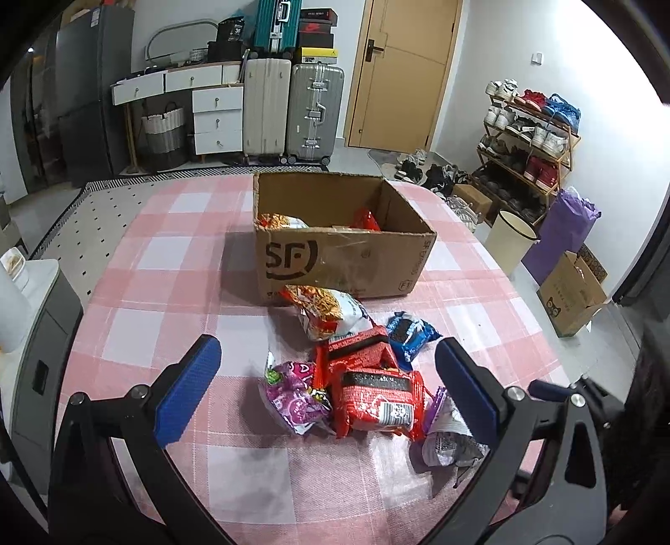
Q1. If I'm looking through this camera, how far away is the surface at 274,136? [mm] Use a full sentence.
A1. The range from the camera to the surface at 274,136 is 2069mm.

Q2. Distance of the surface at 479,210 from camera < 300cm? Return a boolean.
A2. true

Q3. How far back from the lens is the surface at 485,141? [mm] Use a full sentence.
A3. The surface at 485,141 has a depth from the camera of 1834mm.

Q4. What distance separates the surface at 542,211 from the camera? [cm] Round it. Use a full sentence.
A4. The camera is separated from the surface at 542,211 by 147cm.

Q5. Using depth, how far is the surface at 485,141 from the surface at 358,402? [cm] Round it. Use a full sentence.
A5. A straight line from the surface at 485,141 to the surface at 358,402 would be 249cm long.

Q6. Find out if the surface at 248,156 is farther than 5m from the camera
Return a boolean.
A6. false

